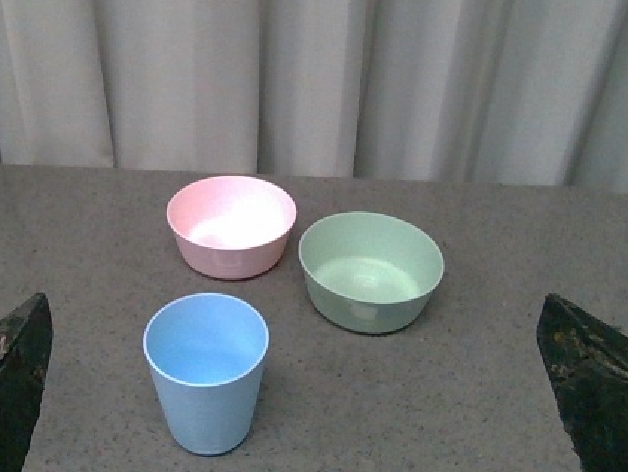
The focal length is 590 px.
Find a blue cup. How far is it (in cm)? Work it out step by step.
Location: (209, 340)
Edges: (183, 448), (216, 293)
Apparent size = sqrt((216 - 183)^2 + (448 - 293)^2) = 158 px
True size: about 10.0 cm
Depth = focal length * true size / apparent size = 590 * 10.0 / 158 = 37.3 cm
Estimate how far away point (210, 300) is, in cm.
40.2
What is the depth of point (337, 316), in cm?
47.3
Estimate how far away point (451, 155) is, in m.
0.708
